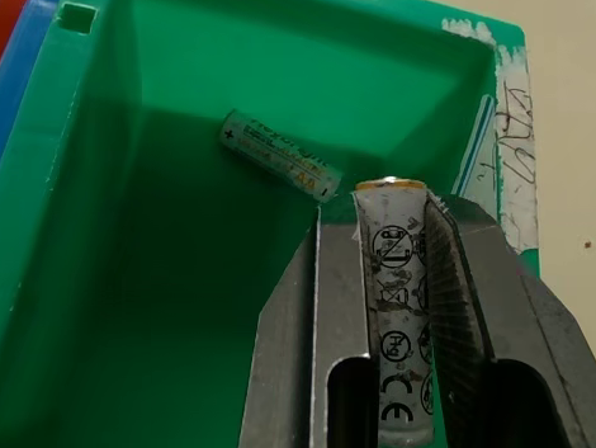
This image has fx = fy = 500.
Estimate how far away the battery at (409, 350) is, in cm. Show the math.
Real span ≈ 4.6 cm
Endpoints: (391, 178), (419, 445)
Apparent span = √((419 - 391)² + (445 - 178)²) = 268 px
Depth = focal length × real span / apparent span = 500 × 4.6 / 268 = 8.6 cm
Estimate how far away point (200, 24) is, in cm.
14.7
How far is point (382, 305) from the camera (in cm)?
8.6
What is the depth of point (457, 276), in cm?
6.8
